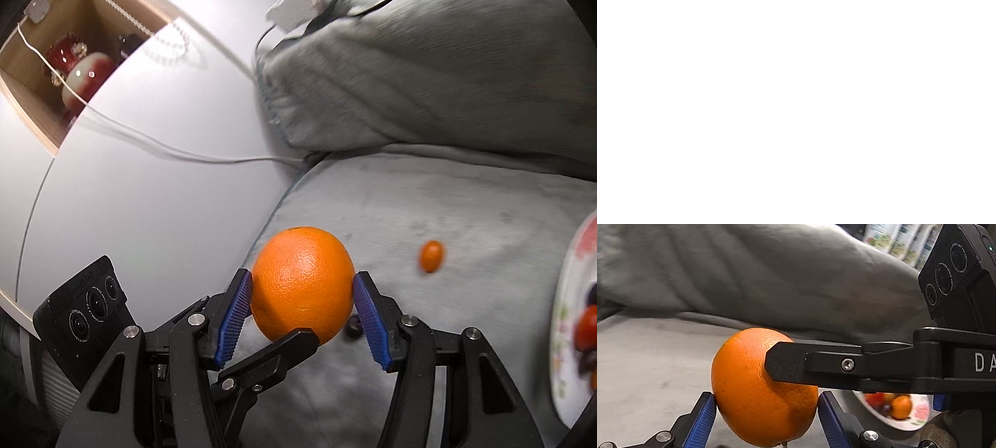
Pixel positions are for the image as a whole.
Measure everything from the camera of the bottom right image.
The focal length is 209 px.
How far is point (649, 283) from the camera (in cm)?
28.3
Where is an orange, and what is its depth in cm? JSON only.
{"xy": [757, 397], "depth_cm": 10.0}
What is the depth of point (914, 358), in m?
0.051
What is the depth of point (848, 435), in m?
0.076
